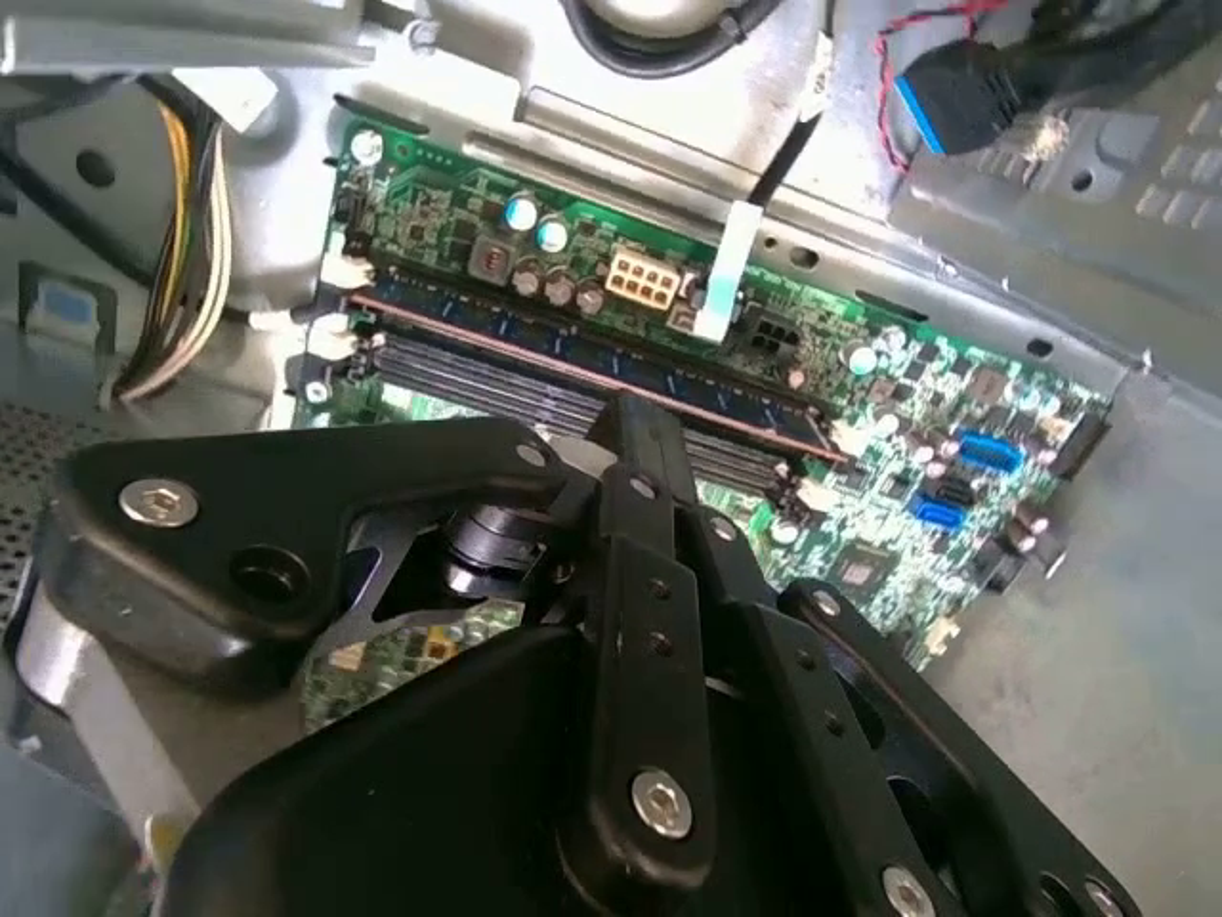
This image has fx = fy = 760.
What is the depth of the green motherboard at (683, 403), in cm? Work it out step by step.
Real span: about 24.1 cm
Edge pixels: (325, 272), (1058, 542)
Span in the image = sqrt((1058 - 325)^2 + (542 - 272)^2) = 781 px
Distance = focal length * real span / span in the image = 760 * 24.1 / 781 = 23.5 cm
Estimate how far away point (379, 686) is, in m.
0.281
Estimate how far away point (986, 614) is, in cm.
27.1
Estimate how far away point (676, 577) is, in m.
0.096
